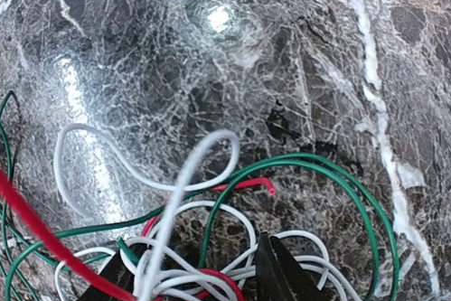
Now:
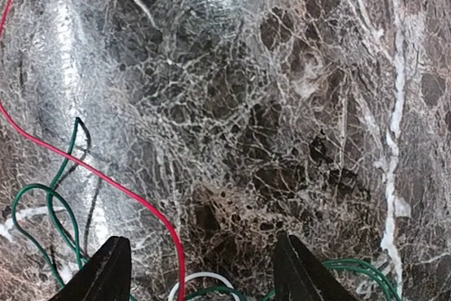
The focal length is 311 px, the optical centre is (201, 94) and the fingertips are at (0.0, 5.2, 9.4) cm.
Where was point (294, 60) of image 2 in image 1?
[227, 30]
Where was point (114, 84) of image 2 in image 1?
[54, 101]
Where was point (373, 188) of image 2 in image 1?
[363, 158]
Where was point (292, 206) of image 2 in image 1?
[261, 200]
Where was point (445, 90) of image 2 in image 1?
[425, 21]
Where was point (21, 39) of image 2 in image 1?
out of view
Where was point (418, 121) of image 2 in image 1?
[400, 64]
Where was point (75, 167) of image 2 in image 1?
[31, 193]
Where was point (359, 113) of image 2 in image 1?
[320, 71]
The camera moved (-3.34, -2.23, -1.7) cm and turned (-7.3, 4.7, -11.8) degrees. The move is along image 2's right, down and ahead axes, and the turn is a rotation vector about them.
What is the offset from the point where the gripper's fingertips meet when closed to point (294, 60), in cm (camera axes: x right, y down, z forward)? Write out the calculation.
Match in image 1: (227, 30)
Lens distortion: small
Without the rotation = (227, 30) rotated by (7.3, -4.7, 11.8) degrees = (219, -8)
Shift in x = 219 - 294 = -75 px
Pixels from centre = 219 - 201 = 18 px
Depth = (focal length * move right - pixels from centre * move ahead) / shift = (311 * (-3.34) - 18 * (-1.7)) / (-75) = (-1038.74 - (-30.6)) / (-75) = -1008.14 / (-75) = 13.4 cm
Right of the camera: about 4.2 cm
Down from the camera: about -1.6 cm
From the fingertips = (right, down, depth) - fingertips = (4.2, -1.6, 13.4) - (0.0, 5.2, 9.4) = (4.2, -6.8, 4.0) cm
Is that point where the fingertips would close? no
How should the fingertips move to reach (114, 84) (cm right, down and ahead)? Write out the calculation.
Match in image 1: (54, 101)
Lens distortion: too large to triangulate
Estimated depth: about 13.7 cm
Right of the camera = (x - centre x) * depth / focal length = (114 - 201) * 13.7 / 311 = -3.8 cm
Down from the camera = (y - centre y) * depth / focal length = (84 - 94) * 13.7 / 311 = -0.4 cm
From the fingertips = (right, down, depth) - fingertips = (-3.8, -0.4, 13.7) - (0.0, 5.2, 9.4) = (-3.8, -5.6, 4.3) cm
Is that point where the fingertips would close? no
